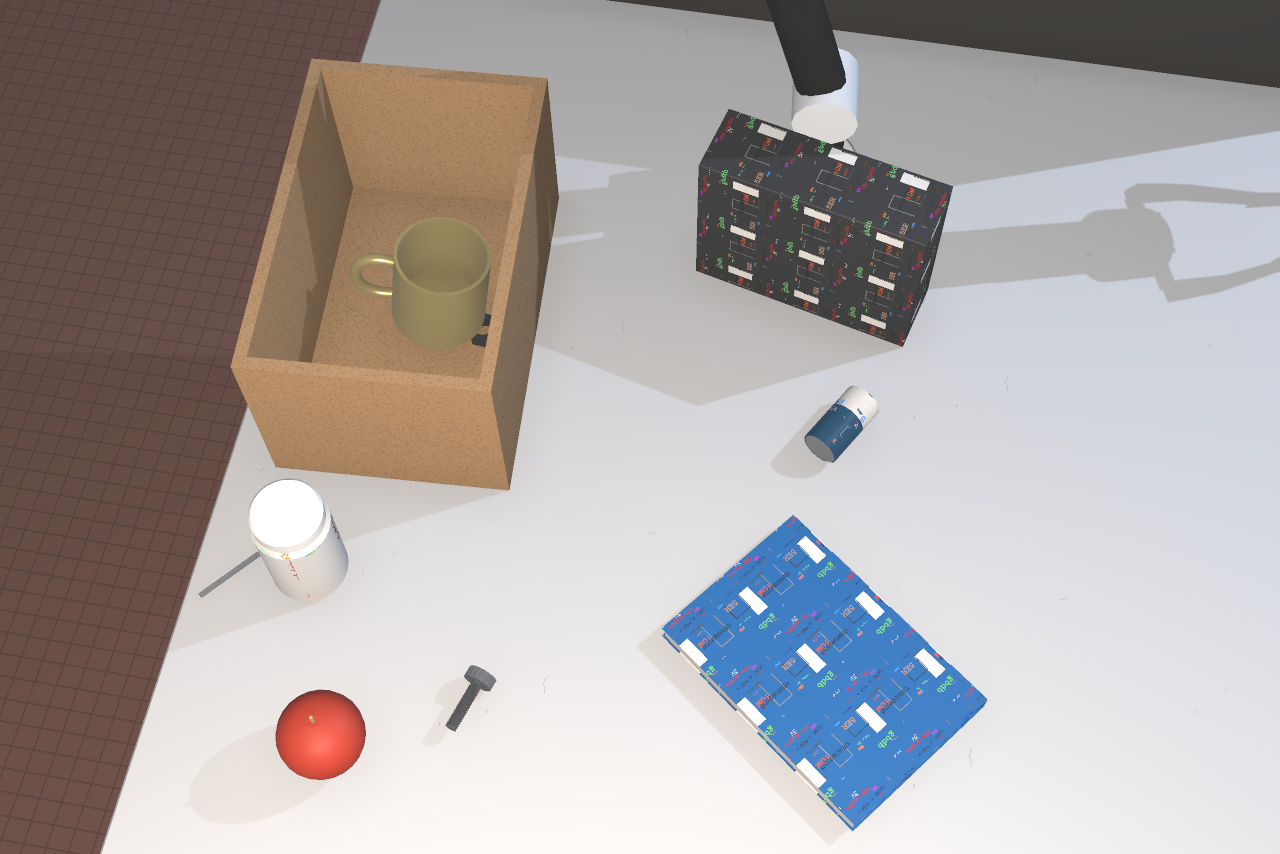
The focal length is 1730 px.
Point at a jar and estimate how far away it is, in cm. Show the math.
Pixel: (298, 539)
Endpoints: (262, 557), (334, 521)
Apparent span = √((334 − 262)² + (557 − 521)²) = 80 px
True span ≈ 6.0 cm
Depth = focal length × true span / apparent span = 1730 × 6.0 / 80 = 129.8 cm
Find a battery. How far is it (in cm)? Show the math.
Pixel: (841, 424)
Endpoints: (815, 453), (868, 394)
Apparent span = √((868 − 815)² + (453 − 394)²) = 79 px
True span ≈ 6.7 cm
Depth = focal length × true span / apparent span = 1730 × 6.7 / 79 = 146.7 cm
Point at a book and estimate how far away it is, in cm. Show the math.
Pixel: (823, 670)
Endpoints: (729, 569), (920, 765)
Apparent span = √((920 − 729)² + (765 − 569)²) = 274 px
True span ≈ 21.5 cm
Depth = focal length × true span / apparent span = 1730 × 21.5 / 274 = 135.7 cm
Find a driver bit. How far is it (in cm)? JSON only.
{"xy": [229, 574], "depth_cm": 140.9}
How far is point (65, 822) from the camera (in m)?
2.132
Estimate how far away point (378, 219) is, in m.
1.573
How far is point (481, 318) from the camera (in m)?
1.486
